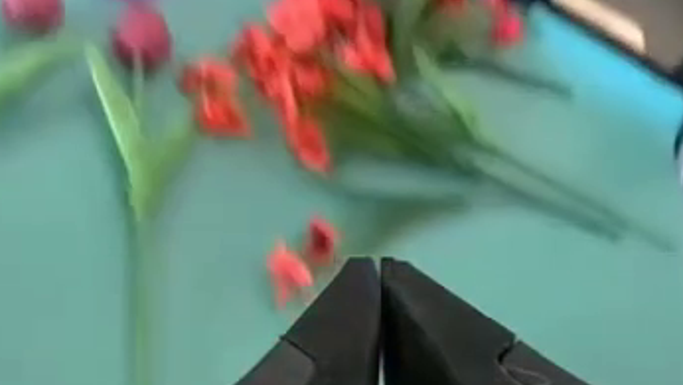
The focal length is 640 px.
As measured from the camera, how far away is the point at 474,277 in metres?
0.405

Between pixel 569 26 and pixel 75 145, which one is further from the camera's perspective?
pixel 569 26

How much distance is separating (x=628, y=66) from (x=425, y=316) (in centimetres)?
64.1

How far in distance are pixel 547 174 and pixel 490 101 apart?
7.9 cm

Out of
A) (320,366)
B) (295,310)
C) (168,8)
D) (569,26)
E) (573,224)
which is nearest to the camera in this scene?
(320,366)

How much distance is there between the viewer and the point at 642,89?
25.47 inches

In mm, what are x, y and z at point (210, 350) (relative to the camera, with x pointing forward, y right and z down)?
(301, -62, 74)

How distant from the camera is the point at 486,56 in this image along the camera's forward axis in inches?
22.85

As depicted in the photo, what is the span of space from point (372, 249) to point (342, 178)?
52 millimetres

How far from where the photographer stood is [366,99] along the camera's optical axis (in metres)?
0.438

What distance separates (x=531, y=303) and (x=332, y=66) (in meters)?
0.204

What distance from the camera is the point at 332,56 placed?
446mm

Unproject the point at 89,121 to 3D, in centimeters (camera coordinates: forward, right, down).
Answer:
(34.9, -14.0, -4.0)

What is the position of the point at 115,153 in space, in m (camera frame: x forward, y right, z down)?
(0.344, -0.124, -0.022)

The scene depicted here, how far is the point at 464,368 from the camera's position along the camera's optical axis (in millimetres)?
69

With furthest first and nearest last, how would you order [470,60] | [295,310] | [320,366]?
[470,60], [295,310], [320,366]

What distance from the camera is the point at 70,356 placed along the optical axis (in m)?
0.271

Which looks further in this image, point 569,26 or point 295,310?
point 569,26

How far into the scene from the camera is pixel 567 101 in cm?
59.9

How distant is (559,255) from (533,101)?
0.171 metres

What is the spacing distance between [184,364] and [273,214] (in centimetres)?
10.5

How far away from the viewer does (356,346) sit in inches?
2.88

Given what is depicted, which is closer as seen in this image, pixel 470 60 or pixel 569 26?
pixel 470 60
